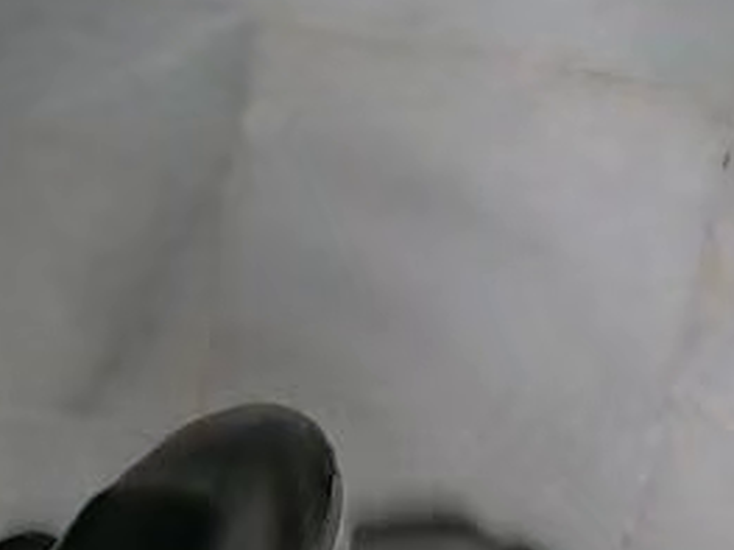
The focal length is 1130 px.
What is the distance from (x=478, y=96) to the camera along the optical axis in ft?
2.06

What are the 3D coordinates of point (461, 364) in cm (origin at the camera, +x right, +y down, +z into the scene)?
(5.4, 4.9, 61.5)

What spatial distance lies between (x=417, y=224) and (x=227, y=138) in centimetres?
11.6

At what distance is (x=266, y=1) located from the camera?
652mm

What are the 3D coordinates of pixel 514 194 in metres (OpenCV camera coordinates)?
(0.083, -0.043, 0.618)

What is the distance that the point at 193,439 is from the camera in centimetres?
8.8

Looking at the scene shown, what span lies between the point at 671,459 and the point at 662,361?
0.175 feet

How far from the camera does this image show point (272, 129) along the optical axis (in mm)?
644

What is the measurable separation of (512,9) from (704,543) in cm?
30.7

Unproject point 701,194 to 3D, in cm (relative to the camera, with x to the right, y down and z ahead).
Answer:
(18.2, -4.4, 60.1)

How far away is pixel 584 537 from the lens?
595 millimetres

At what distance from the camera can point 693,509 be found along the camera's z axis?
0.59 metres

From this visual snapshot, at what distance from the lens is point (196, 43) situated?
0.66 m

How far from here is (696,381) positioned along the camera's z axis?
59.4cm

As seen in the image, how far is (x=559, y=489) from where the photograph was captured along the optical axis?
1.969 ft

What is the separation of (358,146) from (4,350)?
0.759ft

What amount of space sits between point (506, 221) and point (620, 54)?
10.8 centimetres

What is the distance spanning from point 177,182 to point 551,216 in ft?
0.68
